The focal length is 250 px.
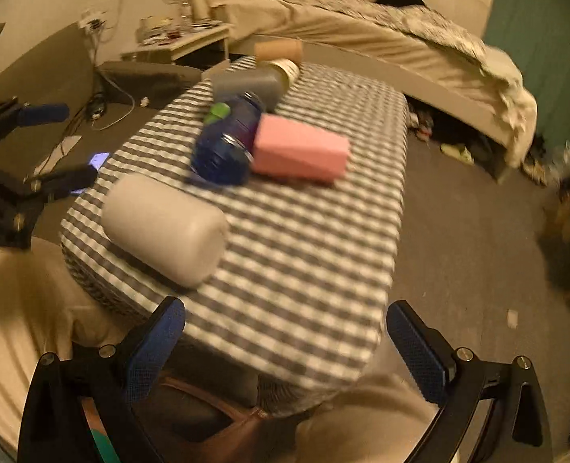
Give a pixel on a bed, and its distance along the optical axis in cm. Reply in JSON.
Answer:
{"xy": [367, 35], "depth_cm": 87.9}

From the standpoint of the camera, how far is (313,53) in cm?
105.3

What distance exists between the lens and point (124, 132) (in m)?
0.642

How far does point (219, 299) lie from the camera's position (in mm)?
200

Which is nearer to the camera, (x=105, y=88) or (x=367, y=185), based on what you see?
(x=367, y=185)

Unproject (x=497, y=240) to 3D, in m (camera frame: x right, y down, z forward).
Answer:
(1.033, 0.049, 0.877)

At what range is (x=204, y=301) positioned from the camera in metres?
0.198

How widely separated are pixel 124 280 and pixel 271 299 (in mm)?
145

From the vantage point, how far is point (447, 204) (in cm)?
97.0

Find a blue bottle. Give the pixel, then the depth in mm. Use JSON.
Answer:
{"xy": [227, 144], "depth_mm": 219}

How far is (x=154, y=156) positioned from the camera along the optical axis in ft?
0.953

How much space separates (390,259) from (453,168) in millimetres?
1273

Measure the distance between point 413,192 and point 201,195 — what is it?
0.991 m

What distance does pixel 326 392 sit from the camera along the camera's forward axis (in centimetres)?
18.0

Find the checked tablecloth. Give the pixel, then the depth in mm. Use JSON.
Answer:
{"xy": [307, 240], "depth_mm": 236}

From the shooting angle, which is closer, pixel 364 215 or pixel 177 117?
pixel 364 215

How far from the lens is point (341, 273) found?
219mm

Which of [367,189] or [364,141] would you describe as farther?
[364,141]

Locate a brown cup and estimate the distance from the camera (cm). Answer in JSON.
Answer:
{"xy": [279, 50], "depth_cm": 36.9}

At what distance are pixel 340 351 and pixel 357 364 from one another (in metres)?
0.018

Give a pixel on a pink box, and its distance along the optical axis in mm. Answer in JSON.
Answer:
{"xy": [298, 151], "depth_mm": 237}

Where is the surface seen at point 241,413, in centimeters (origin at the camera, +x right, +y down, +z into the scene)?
(-9.4, 39.0, 42.1)

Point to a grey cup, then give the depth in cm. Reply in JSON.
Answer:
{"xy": [246, 83], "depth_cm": 29.8}
